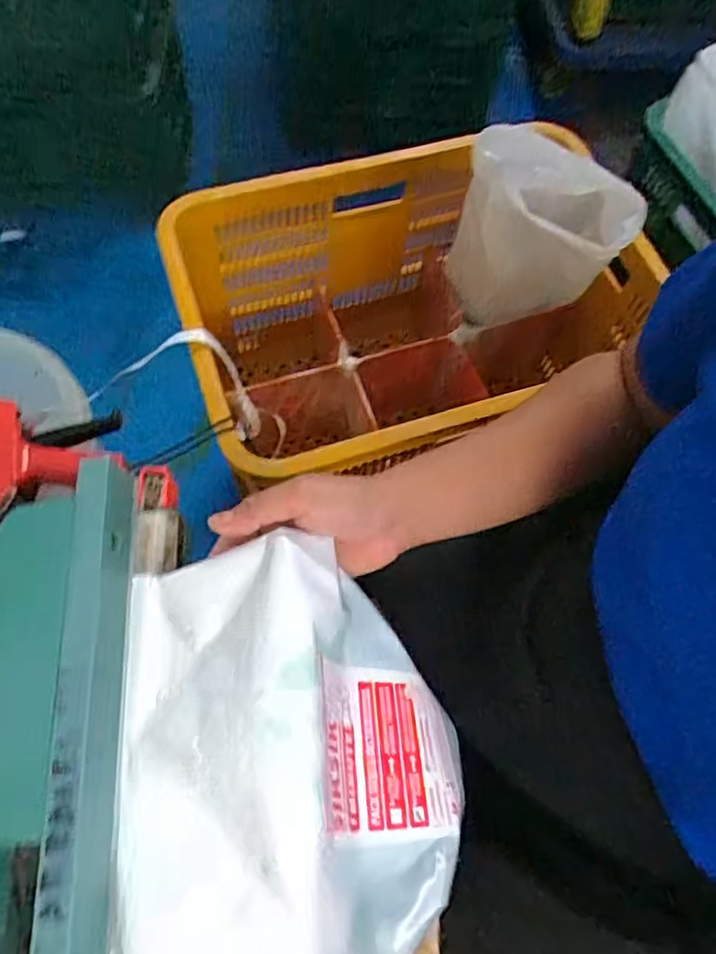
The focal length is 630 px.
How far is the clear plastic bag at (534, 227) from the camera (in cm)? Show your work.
Opposite edges: (507, 125), (507, 325)
Real size ~ 24.9 cm
Apparent size = 325 - 125 = 200 px
Distance from the camera = focal length * real size / apparent size = 630 * 24.9 / 200 = 78.4 cm
